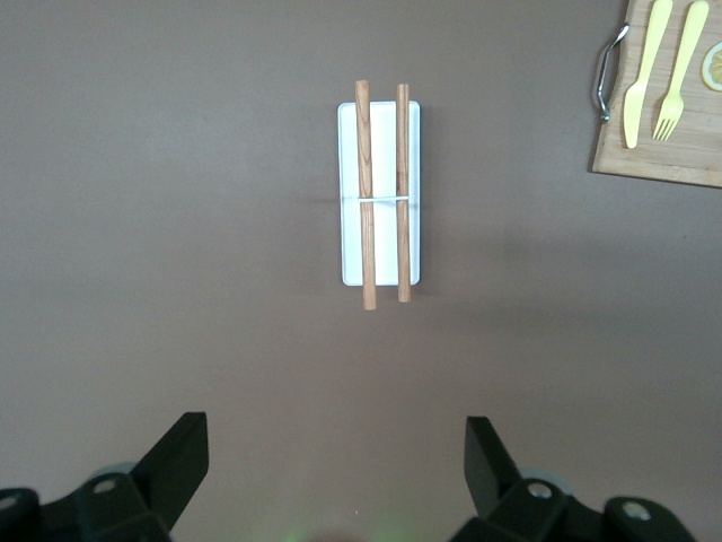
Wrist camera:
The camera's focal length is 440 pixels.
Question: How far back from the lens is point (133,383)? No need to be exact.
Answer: 65 cm

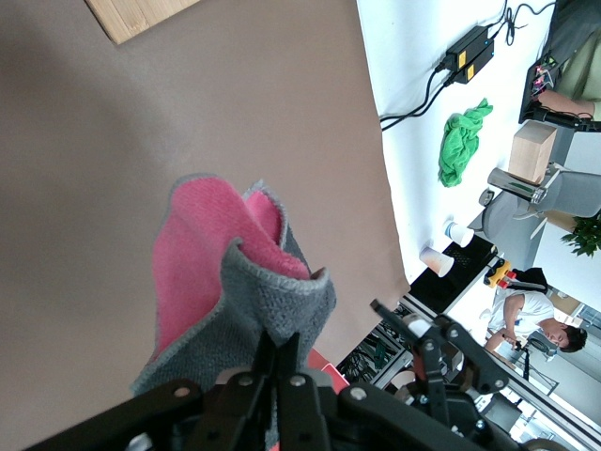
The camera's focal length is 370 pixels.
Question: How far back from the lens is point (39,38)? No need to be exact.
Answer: 35 cm

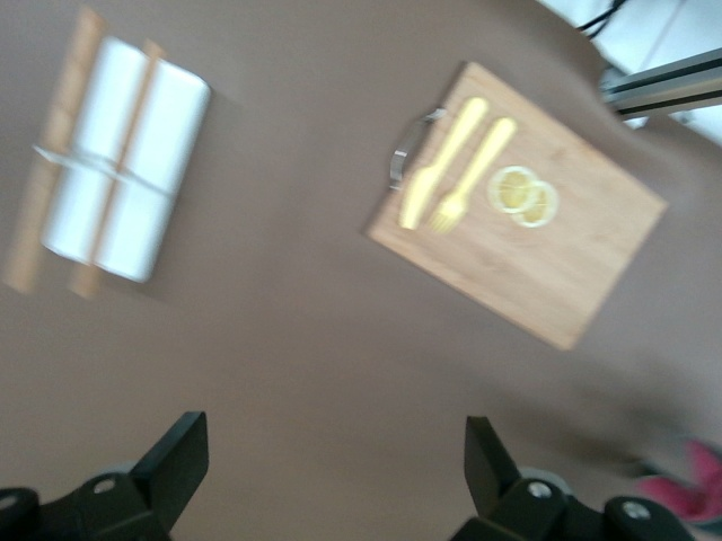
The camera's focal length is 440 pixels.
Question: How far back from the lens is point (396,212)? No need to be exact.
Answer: 53 cm

